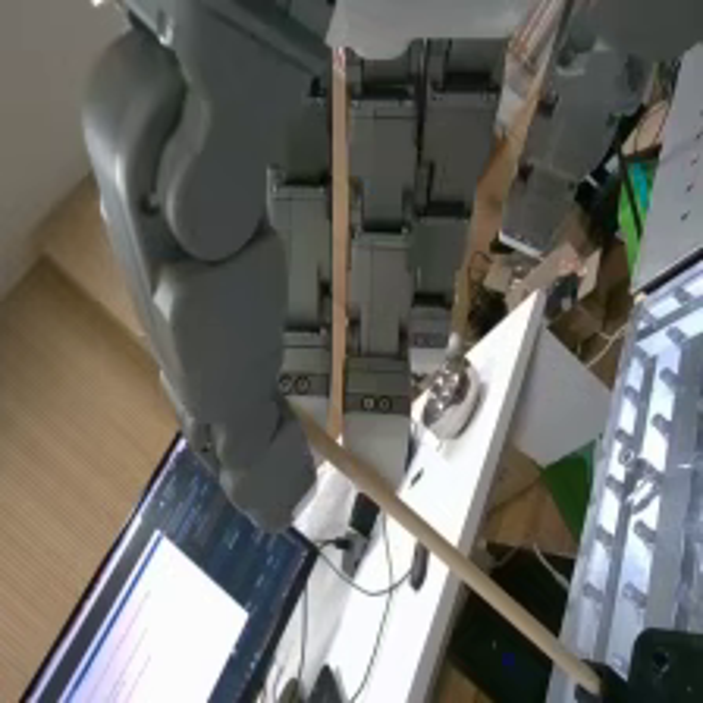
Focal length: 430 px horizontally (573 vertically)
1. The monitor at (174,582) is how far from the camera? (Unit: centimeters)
Somewhere near 76.7 centimeters.
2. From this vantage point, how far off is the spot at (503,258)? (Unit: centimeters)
The spot at (503,258) sits about 260.5 centimeters away.
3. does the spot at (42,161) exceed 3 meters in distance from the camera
No.
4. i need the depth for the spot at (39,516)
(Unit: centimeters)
221.5 centimeters from the camera.
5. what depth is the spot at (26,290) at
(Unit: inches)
Looks like 96.5 inches.
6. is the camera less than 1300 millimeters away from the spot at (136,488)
No.
